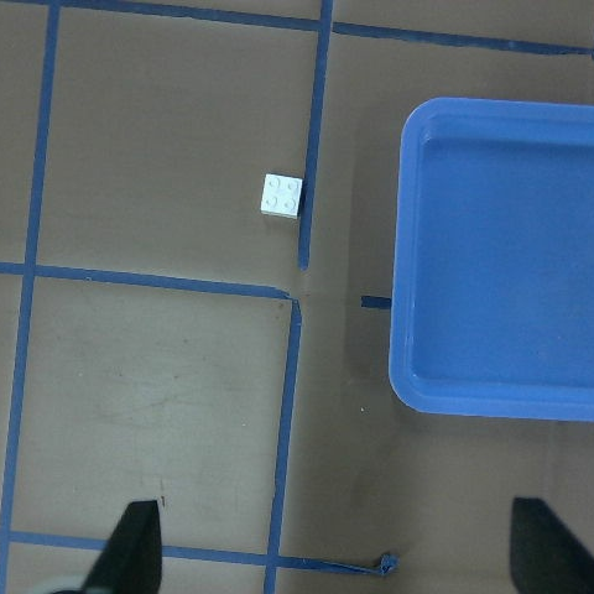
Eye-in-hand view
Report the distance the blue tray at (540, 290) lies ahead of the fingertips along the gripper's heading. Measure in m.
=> 0.359m.
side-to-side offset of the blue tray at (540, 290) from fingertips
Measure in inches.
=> 8.1in right.
